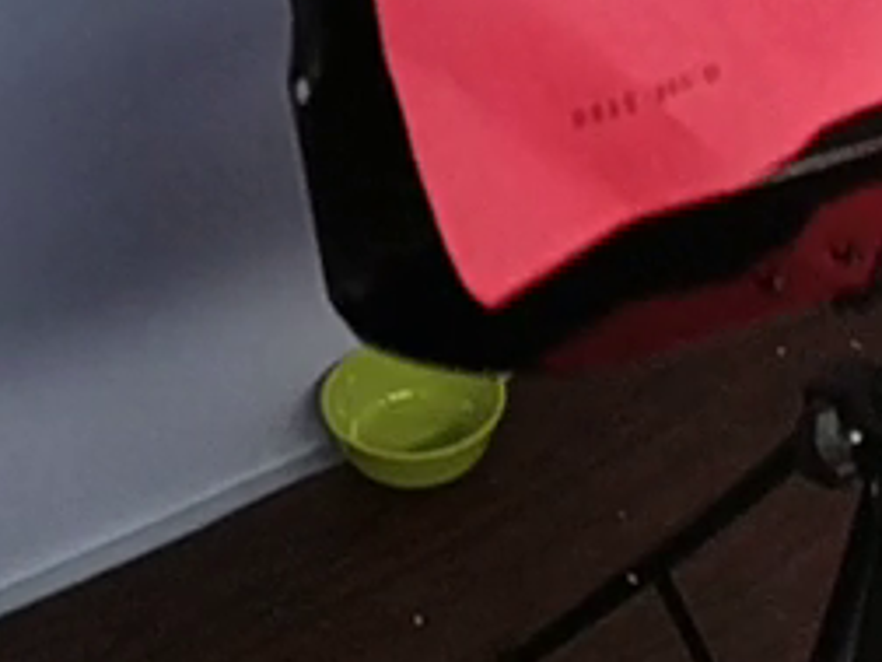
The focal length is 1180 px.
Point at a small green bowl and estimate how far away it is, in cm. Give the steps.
Position in the image: (414, 415)
Opposite edges: (318, 406), (493, 441)
Size in the image = √((493 - 318)² + (441 - 406)²) = 178 px
Physical size ≈ 11.4 cm
Depth = focal length × physical size / size in the image = 1180 × 11.4 / 178 = 75.6 cm
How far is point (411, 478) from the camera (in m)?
0.698
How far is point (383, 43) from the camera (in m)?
0.141
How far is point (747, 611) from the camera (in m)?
0.608
